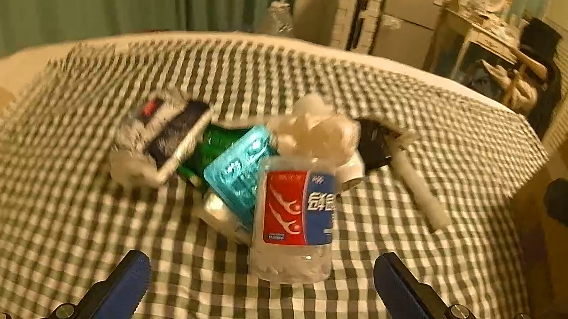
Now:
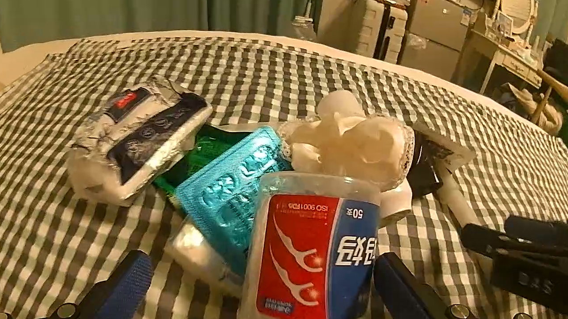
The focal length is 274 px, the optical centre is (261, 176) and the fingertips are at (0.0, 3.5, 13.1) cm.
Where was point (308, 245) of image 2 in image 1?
[291, 198]
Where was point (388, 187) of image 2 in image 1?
[341, 163]
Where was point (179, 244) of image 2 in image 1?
[208, 207]
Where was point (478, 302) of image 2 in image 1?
[426, 247]
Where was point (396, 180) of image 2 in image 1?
[346, 158]
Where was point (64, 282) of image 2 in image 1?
[114, 251]
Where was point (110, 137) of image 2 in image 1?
[142, 137]
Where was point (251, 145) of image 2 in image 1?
[250, 139]
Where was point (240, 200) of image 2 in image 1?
[245, 176]
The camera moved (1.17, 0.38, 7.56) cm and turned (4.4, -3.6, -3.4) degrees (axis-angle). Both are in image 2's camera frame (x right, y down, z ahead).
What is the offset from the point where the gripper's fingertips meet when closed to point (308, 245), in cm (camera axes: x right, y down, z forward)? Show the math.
Same point in image 1: (291, 198)
Lens distortion: too large to triangulate
Depth by eye ≈ 9.8 cm
Right of the camera = (x - centre x) × depth / focal length = (308 - 261) × 9.8 / 274 = 1.7 cm
Down from the camera = (y - centre y) × depth / focal length = (245 - 176) × 9.8 / 274 = 2.5 cm
From the fingertips = (right, down, depth) - fingertips = (1.7, 2.5, 9.8) - (0.0, 3.5, 13.1) = (1.7, -1.0, -3.3) cm
Between the fingers? maybe
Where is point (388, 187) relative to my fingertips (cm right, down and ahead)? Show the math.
Same point in image 1: (341, 163)
Lens distortion: too large to triangulate
Depth by eye ≈ 12.4 cm
Right of the camera ≈ 6.3 cm
Down from the camera ≈ 0.5 cm
From the fingertips = (right, down, depth) - fingertips = (6.3, 0.5, 12.4) - (0.0, 3.5, 13.1) = (6.3, -3.0, -0.7) cm
Between the fingers? no
